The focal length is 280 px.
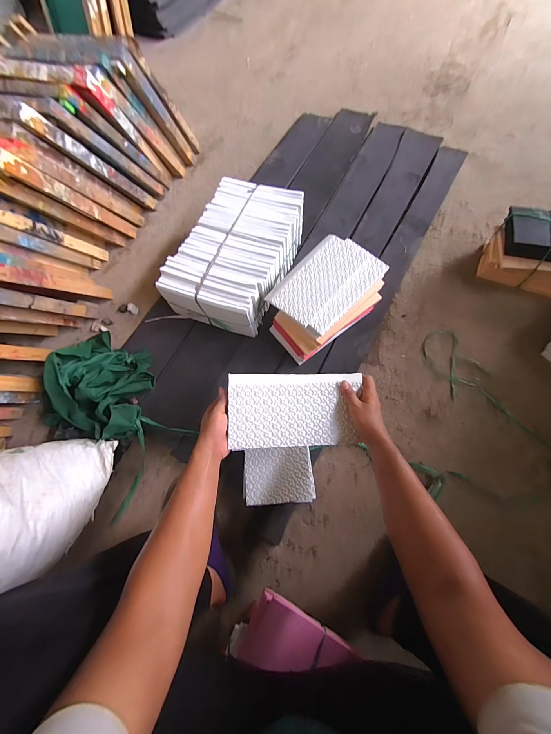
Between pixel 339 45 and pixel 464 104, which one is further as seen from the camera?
pixel 339 45

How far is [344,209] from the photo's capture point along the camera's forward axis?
3.369 feet

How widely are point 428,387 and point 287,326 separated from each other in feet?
1.455

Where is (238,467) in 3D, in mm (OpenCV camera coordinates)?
(-97, 268, 742)

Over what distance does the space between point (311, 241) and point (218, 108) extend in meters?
0.910

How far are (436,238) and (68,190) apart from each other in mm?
1161

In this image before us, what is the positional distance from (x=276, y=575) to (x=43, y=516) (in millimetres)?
519

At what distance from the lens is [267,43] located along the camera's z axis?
1.442m

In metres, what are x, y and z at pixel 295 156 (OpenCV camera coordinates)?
(0.081, -0.845, 1.122)

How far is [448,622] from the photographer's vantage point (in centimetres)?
31.8

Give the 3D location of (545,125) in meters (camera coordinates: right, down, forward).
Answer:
(1.112, -0.995, 1.149)

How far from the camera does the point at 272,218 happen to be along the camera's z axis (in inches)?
33.10

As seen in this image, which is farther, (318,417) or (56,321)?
(56,321)

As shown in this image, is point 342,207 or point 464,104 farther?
point 464,104

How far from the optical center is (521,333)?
2.733ft

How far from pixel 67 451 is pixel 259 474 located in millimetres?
477

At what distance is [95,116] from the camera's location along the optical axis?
774 millimetres

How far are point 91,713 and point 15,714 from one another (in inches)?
6.05

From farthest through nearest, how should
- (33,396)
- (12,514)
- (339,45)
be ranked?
(339,45), (33,396), (12,514)

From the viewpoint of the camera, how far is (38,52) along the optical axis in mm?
766

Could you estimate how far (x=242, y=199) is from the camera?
2.878 feet

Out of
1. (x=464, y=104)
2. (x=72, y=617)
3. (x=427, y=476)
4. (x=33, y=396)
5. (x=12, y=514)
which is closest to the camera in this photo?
(x=72, y=617)

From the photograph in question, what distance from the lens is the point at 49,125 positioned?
69.6 cm
